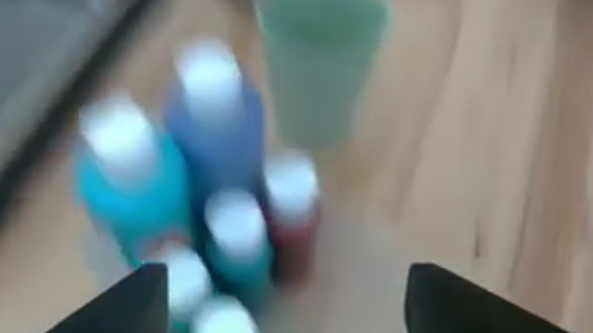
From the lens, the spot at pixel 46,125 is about 447 millimetres away.
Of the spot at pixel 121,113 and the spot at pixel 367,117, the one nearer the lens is the spot at pixel 121,113.
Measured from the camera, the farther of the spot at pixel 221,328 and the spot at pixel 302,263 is the spot at pixel 302,263.
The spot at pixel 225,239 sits 307 millimetres from the camera.
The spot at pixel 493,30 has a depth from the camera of 538 millimetres.
